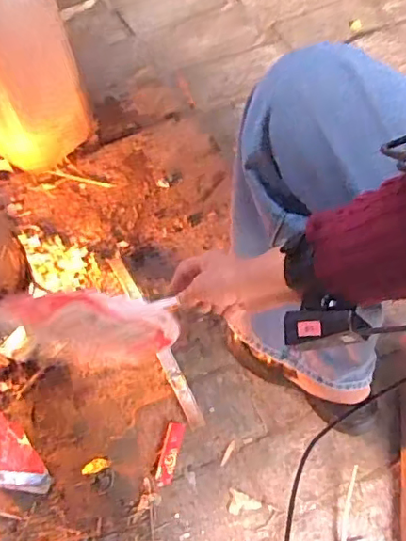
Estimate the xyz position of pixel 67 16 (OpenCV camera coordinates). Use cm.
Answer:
(-29.6, -54.9, 132.2)

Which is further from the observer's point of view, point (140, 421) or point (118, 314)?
point (140, 421)

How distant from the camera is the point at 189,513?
2.430 ft

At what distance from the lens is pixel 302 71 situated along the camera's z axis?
52.8 centimetres

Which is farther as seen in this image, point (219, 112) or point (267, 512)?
point (219, 112)

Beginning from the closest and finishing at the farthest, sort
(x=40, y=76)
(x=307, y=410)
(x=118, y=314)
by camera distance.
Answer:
(x=118, y=314) → (x=307, y=410) → (x=40, y=76)

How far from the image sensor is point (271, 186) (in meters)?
0.56

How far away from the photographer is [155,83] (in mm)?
1188

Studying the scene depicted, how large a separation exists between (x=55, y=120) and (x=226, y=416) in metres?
0.60

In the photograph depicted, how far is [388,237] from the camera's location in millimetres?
399

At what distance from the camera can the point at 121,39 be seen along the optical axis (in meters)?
1.27

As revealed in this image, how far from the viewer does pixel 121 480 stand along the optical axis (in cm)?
76.7

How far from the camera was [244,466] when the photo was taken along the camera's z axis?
774mm

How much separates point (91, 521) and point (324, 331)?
475 millimetres

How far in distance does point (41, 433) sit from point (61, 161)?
51.4 cm

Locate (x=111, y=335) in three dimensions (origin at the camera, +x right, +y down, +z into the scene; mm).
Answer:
(-115, 84, 706)

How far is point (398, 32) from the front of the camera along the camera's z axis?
1.30 metres

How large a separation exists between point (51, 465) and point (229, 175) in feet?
1.91

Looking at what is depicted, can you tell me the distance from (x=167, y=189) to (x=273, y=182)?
20.10 inches

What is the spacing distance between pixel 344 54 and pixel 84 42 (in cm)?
86.1

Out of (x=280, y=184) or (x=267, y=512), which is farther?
(x=267, y=512)

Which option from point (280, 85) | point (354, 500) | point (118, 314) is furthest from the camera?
point (354, 500)

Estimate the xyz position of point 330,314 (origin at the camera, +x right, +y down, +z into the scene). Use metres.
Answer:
(0.106, 0.038, 0.461)
